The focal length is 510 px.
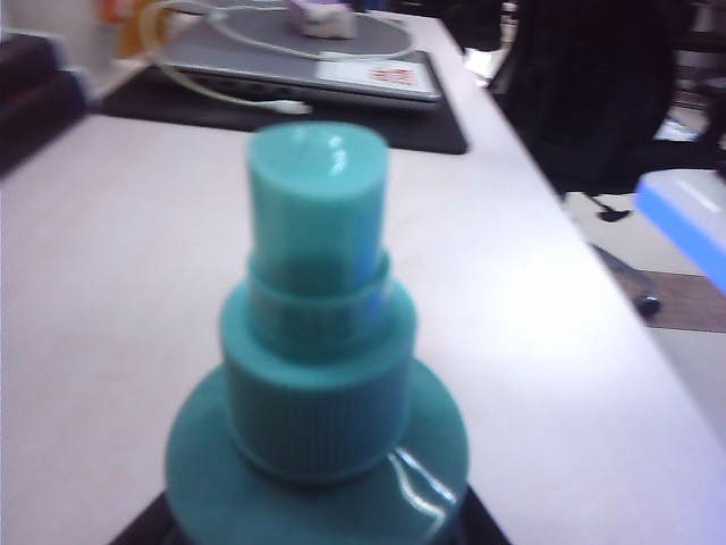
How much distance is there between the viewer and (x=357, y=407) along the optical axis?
6.6 centimetres

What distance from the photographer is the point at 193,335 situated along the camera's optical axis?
19.4cm

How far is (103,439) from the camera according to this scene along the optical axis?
0.507 ft

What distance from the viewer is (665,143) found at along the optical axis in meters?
1.097

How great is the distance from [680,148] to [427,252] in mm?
1064

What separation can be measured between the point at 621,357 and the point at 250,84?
32.2cm

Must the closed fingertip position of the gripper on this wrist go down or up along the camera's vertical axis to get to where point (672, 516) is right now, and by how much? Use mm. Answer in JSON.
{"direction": "down", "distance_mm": 35}

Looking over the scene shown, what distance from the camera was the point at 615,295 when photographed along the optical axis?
0.246 metres

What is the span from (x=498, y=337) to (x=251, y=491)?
158 mm

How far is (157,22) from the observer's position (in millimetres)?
497

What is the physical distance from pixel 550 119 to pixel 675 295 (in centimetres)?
81.7

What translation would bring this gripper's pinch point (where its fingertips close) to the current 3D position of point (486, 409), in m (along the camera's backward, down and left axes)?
(-0.085, 0.009, -0.049)

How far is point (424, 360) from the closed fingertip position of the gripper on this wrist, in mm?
106

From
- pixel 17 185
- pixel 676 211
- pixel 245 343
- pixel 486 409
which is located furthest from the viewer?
pixel 676 211

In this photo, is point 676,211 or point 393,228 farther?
point 676,211

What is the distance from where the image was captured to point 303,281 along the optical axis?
62 millimetres

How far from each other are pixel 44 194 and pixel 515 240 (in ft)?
0.807

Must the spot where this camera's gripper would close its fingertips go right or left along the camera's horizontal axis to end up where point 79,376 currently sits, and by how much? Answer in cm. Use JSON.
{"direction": "left", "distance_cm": 8.8}

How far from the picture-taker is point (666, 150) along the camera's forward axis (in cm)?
109.3

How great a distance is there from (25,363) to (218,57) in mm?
313

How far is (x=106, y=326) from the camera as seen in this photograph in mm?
193

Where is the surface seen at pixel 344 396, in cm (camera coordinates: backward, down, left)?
(-6.4, 1.5, 0.4)

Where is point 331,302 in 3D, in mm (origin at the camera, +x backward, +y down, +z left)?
(-63, 4, 5)

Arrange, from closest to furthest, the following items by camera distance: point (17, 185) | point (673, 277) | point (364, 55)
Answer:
1. point (17, 185)
2. point (364, 55)
3. point (673, 277)

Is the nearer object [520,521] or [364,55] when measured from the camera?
[520,521]

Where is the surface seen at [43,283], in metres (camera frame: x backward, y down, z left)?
(-0.208, 0.004, 0.132)

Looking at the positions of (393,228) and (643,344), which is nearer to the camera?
(643,344)
